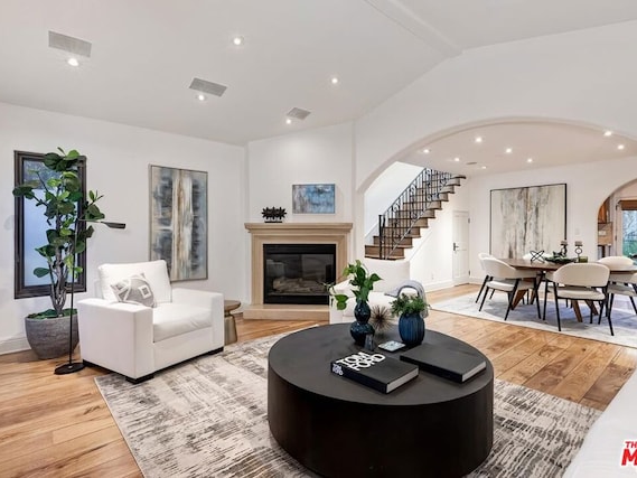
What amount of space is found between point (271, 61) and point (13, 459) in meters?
3.75

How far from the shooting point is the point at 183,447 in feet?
6.86

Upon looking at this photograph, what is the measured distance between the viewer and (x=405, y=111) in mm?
4783

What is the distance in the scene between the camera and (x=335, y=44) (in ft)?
11.9

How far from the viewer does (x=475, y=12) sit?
3.39 m

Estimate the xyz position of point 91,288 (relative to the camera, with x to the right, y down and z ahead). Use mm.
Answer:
(-2704, 586, 4224)

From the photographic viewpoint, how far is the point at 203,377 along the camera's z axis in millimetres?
3052

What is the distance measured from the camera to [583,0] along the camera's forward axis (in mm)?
3044

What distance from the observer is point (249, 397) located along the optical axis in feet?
8.83

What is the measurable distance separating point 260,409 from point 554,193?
7628 mm

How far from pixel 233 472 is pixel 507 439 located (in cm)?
161

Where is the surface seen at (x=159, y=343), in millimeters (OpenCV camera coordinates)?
(-1377, 901, 3081)

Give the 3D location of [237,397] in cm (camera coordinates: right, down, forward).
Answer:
(-61, 120, 269)

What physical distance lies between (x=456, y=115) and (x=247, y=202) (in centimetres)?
318

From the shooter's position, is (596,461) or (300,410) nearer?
(596,461)

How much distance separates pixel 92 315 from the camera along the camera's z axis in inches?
126

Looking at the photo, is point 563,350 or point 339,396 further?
point 563,350

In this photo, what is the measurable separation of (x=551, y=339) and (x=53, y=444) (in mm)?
4795

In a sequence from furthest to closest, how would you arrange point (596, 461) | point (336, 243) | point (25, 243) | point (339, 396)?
point (336, 243), point (25, 243), point (339, 396), point (596, 461)

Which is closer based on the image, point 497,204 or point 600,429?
point 600,429

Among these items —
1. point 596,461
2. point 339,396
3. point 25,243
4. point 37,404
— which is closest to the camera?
point 596,461

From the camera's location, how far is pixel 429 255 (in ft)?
25.7

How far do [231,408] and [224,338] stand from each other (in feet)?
4.45
